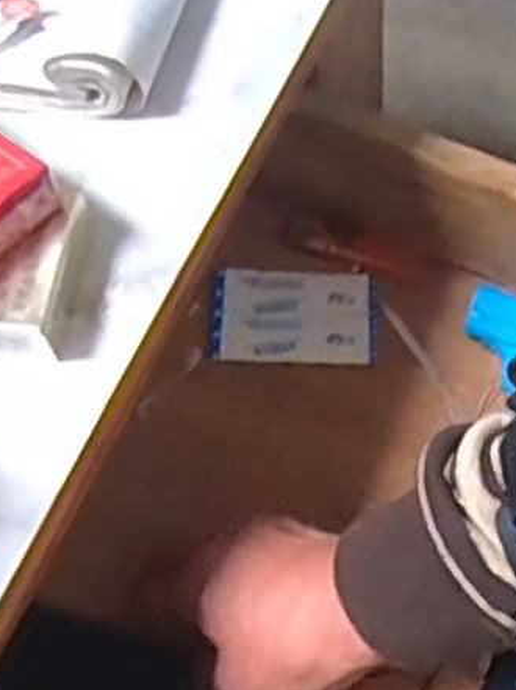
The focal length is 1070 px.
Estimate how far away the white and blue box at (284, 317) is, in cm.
57.6
